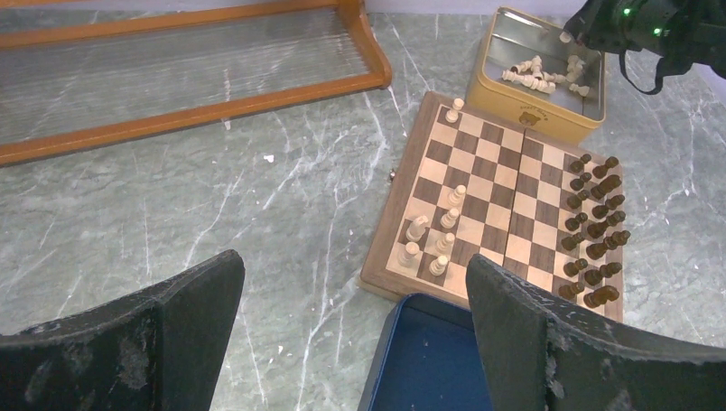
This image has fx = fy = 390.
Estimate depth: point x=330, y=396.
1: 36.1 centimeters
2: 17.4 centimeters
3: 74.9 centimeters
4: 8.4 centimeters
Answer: 1
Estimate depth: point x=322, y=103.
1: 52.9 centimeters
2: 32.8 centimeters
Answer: 1
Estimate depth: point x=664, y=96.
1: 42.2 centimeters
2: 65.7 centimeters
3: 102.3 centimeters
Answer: 2
